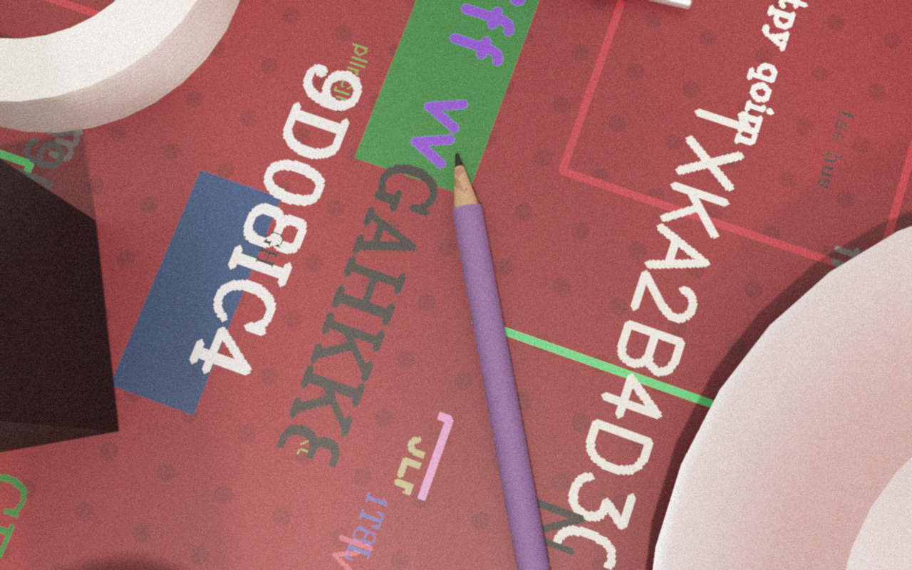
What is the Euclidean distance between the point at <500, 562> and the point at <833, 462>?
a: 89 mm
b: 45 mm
a
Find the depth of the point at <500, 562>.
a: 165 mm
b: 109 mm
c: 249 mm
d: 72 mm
c
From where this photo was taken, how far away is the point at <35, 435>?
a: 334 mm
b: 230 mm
b
